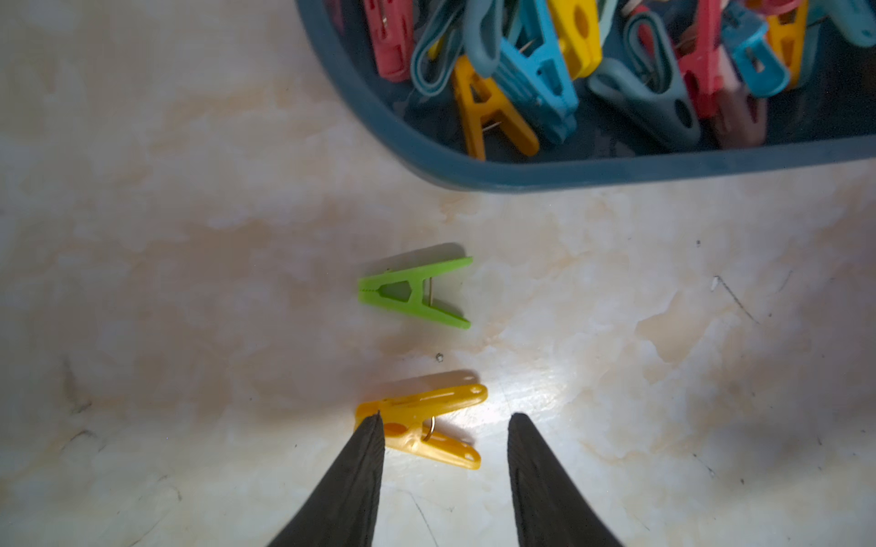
The lateral correction needed for the yellow clothespin near 491,107 is to the right.
The TCP must translate sideways to align with the green clothespin near 415,276, by 0.010 m left.
The along-axis distance from the fingertips to the green clothespin near 415,276 works out to 0.046 m.
